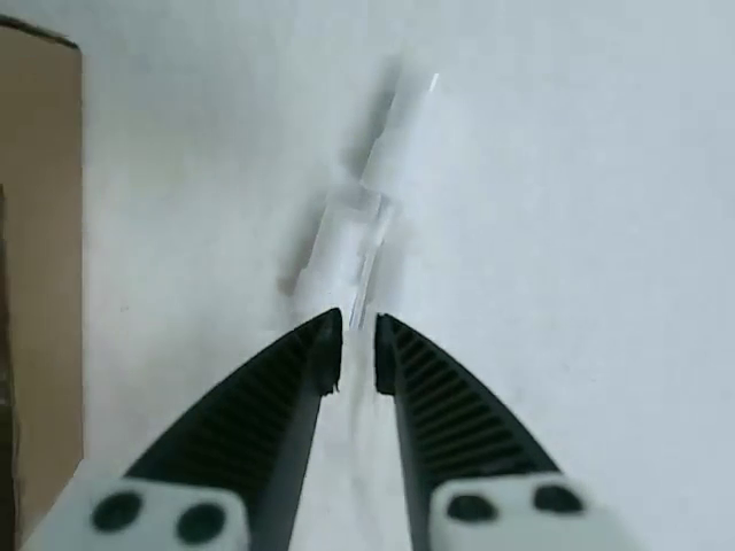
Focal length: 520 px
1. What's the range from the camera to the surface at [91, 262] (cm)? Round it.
~19 centimetres
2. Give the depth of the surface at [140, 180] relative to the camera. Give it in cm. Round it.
~19 centimetres
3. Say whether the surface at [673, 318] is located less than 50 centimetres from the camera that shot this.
Yes
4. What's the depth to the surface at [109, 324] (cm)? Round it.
~20 centimetres
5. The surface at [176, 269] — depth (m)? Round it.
~0.20 metres
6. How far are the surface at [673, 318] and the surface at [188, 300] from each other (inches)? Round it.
~8 inches
